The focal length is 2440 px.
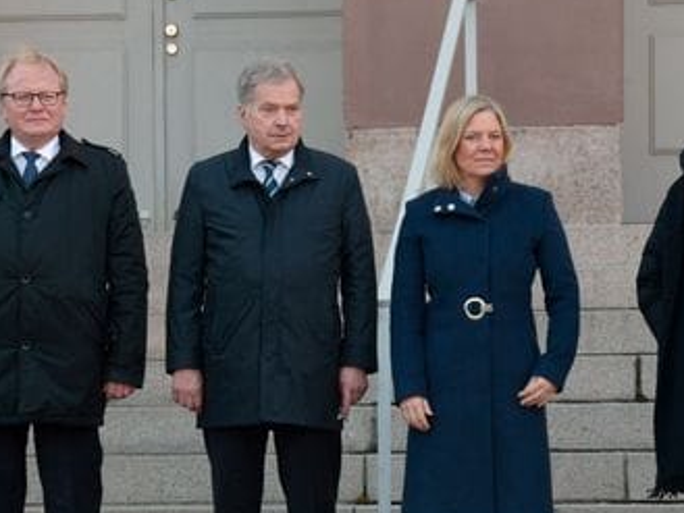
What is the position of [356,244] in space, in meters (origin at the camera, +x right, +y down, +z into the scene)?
(0.04, -0.03, 6.31)

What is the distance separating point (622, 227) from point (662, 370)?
11.8ft

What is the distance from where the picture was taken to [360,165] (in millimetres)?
10622

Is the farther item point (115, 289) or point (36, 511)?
point (36, 511)

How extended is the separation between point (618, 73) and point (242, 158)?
14.7 ft

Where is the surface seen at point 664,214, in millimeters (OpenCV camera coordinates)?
(797, -103, 6079)

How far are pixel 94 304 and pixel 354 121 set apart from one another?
452 cm

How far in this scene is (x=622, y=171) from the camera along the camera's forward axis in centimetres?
1132

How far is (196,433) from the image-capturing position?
843 cm

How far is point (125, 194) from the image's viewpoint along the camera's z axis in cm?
637

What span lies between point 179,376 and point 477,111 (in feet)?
3.43

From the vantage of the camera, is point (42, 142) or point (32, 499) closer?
point (42, 142)

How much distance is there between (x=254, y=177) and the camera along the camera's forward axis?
628cm

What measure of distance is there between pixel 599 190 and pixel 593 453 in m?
2.60

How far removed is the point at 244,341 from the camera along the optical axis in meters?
6.22

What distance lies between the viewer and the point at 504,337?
19.4 feet

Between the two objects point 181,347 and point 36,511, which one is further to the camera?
point 36,511

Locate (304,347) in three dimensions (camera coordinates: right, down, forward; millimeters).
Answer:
(-95, 233, 6213)

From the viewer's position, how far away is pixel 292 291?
6.21 metres

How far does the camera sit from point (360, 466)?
8.17 metres

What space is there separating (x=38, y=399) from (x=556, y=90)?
4.83 metres
